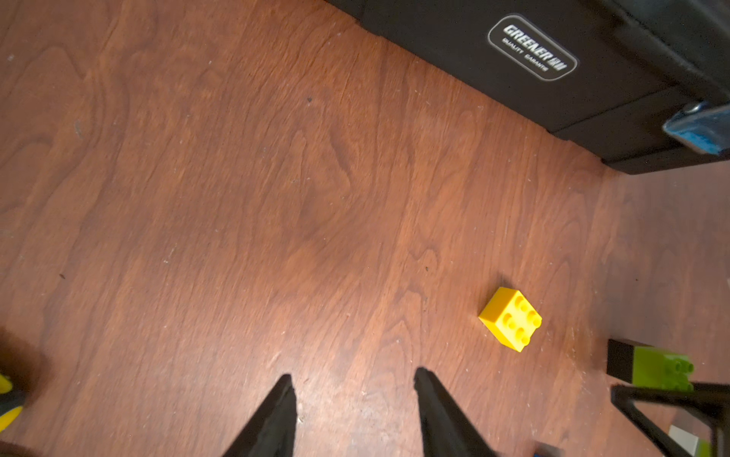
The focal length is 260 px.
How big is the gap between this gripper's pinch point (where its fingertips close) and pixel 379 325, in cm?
9.5

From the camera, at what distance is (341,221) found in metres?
0.183

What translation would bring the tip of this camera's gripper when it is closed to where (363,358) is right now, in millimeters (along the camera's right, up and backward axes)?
(2, -36, -90)

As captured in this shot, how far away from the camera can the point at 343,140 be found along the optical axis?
0.603 feet

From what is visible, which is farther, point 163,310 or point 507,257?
point 507,257

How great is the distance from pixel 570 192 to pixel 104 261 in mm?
357

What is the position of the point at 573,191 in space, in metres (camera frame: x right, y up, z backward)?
(0.196, 0.034, -0.236)

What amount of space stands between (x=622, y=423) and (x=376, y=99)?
361 mm

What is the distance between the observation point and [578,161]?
23.7 cm

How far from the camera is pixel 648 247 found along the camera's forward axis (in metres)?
0.258

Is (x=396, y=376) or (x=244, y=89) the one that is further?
(x=396, y=376)

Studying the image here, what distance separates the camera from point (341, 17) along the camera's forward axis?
0.604 feet

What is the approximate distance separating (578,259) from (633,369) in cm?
9.7

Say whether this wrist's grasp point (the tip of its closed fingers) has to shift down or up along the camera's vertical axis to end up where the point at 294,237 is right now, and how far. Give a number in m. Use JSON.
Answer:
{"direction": "up", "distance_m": 0.047}

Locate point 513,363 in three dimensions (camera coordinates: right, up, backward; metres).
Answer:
(0.129, -0.105, -0.216)

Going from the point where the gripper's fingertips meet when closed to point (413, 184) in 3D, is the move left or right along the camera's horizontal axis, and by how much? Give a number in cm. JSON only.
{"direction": "right", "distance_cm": 4.0}

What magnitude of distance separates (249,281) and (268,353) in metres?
0.046

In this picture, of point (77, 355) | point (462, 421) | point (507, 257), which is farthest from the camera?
point (507, 257)

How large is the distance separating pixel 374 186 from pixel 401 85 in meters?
0.076

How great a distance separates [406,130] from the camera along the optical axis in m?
0.196

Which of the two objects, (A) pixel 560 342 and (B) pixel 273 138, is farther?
(A) pixel 560 342

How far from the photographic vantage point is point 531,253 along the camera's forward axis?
0.224 m

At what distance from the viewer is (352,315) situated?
184 millimetres

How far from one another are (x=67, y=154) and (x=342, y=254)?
0.169m

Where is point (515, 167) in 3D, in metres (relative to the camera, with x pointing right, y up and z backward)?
(0.133, 0.051, -0.220)

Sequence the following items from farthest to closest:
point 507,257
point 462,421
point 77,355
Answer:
point 507,257 > point 77,355 > point 462,421

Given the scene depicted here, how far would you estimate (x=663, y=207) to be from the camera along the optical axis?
263mm
